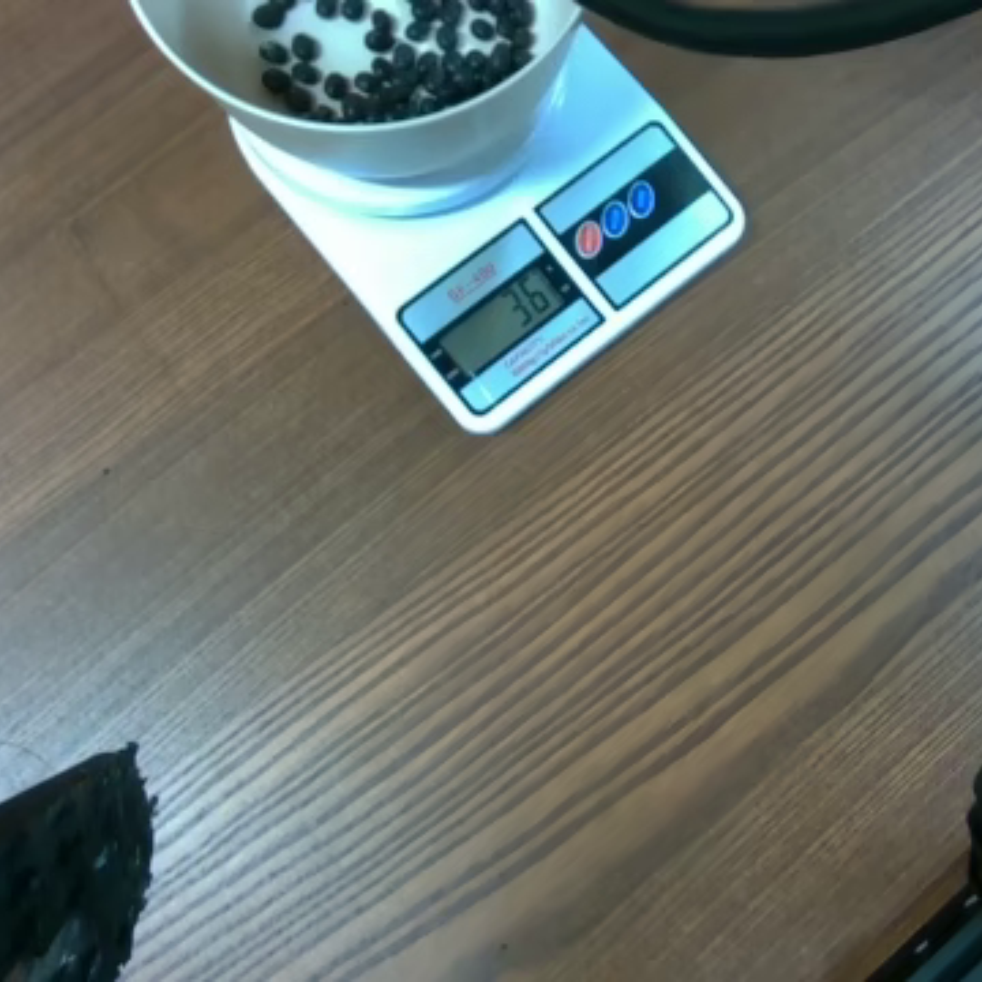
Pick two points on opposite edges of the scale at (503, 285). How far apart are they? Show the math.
Real span ~ 15.0 cm
Edges: (353, 291), (625, 71)
Span in pixels = sqrt((625 - 353)**2 + (291 - 71)**2) = 350 px
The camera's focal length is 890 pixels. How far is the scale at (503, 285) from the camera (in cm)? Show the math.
Depth = focal length * real span / span in pixels = 890 * 15.0 / 350 = 38.1 cm
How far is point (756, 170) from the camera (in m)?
0.397
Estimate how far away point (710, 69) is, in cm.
40.5
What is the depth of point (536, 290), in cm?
36.3
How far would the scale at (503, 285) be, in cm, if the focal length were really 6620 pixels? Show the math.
Depth = focal length * real span / span in pixels = 6620 * 15.0 / 350 = 283.7 cm
